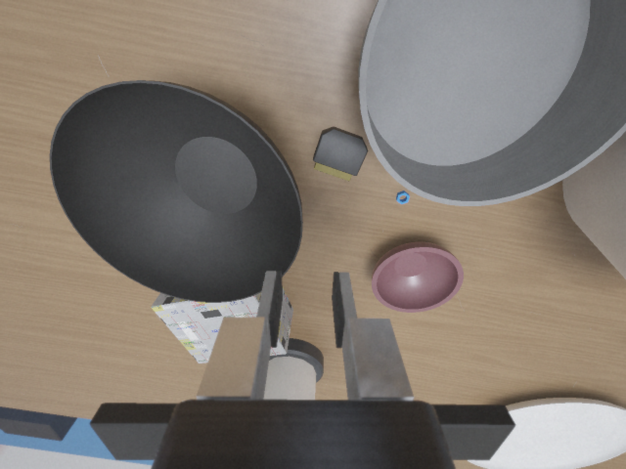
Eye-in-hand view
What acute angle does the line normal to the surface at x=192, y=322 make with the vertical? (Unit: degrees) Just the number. 0
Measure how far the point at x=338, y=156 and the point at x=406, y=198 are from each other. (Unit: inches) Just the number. 2.8
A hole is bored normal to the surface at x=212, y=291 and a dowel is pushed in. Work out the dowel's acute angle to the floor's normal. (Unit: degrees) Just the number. 78
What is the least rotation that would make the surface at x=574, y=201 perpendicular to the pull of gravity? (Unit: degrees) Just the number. 82
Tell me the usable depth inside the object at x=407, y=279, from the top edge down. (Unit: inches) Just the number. 1.0
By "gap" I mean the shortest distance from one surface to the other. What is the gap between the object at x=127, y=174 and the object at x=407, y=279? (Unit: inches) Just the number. 3.4
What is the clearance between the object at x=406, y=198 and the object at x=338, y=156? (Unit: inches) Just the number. 1.6
